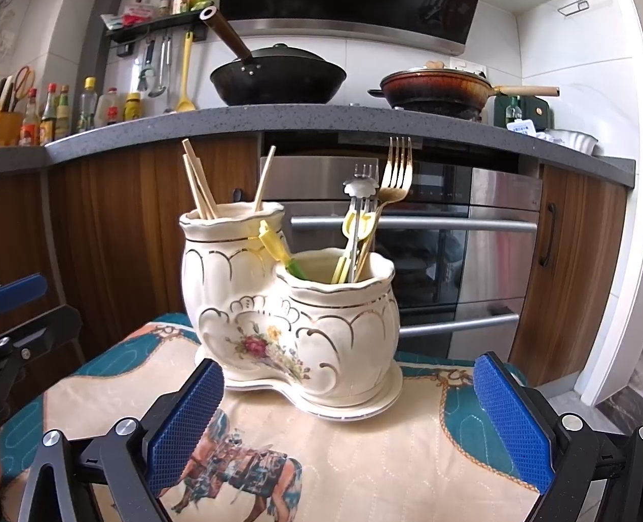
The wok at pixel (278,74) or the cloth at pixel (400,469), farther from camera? wok
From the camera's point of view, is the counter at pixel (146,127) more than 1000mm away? no
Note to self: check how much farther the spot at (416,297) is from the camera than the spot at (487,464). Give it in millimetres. 436
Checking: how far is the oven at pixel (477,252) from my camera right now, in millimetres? 577
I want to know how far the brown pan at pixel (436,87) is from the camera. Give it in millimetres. 650
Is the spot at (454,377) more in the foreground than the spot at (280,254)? no
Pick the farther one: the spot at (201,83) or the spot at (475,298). spot at (201,83)
